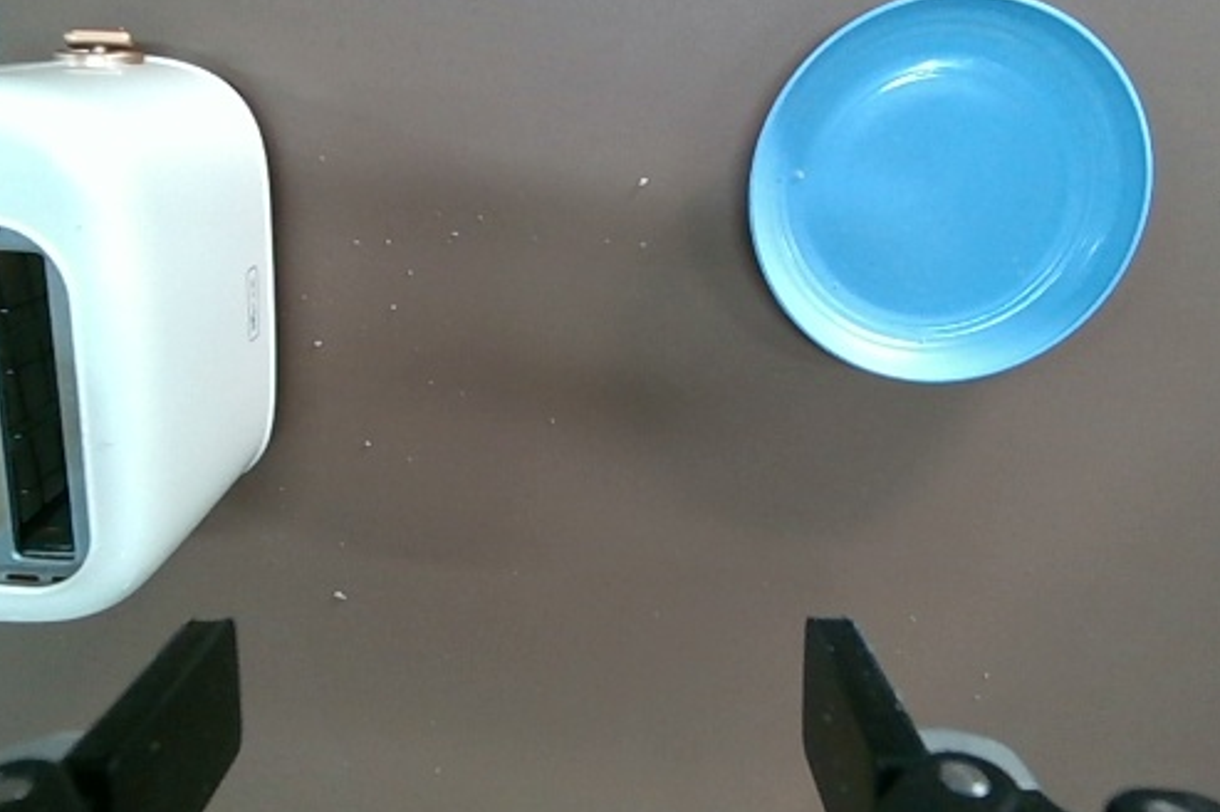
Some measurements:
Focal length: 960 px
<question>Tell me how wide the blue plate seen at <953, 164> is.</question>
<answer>19.5 cm</answer>
